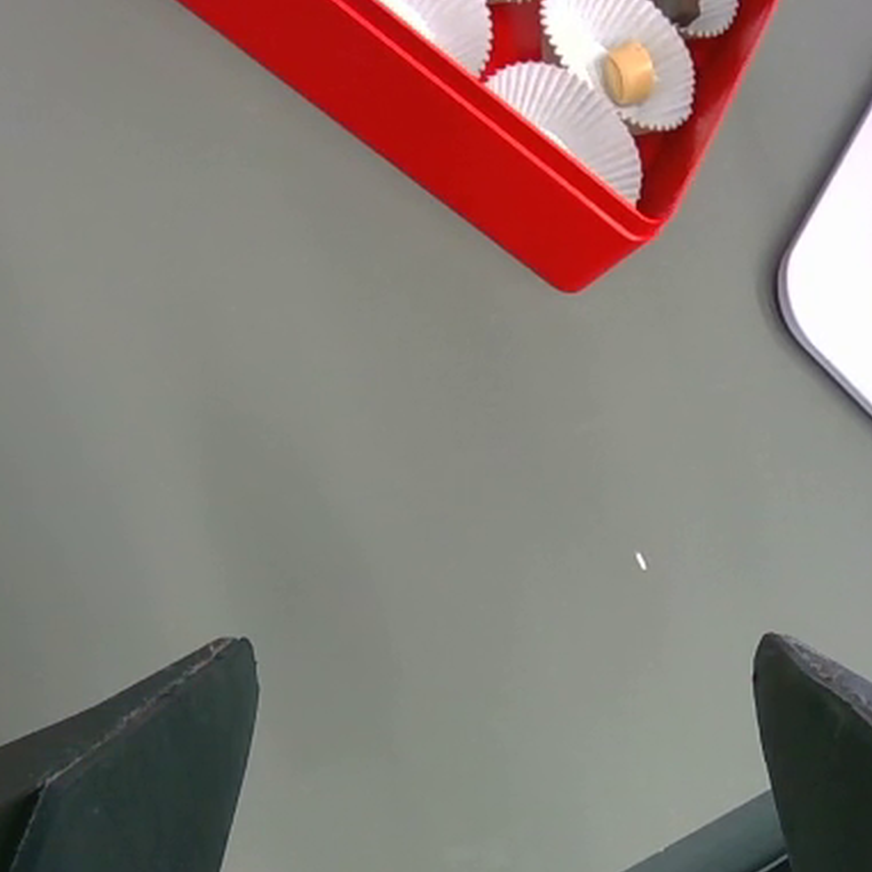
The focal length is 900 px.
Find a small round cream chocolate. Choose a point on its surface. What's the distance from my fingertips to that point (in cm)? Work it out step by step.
Where the fingertips would meet: pixel (502, 659), depth: about 14.9 cm
Small round cream chocolate: pixel (630, 78), depth: about 39.9 cm
Forward = object depth - fingertip depth = 39.9 - 14.9 = 25.0 cm
Right of the fingertips: about 5.9 cm
Down from the fingertips: about -22.8 cm
Distance = sqrt(forward^2 + right^2 + down^2) = sqrt(25.0^2 + 5.9^2 + (-22.8)^2) = 34.3 cm
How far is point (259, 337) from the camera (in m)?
0.33
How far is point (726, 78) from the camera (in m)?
0.38
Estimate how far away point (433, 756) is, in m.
0.34
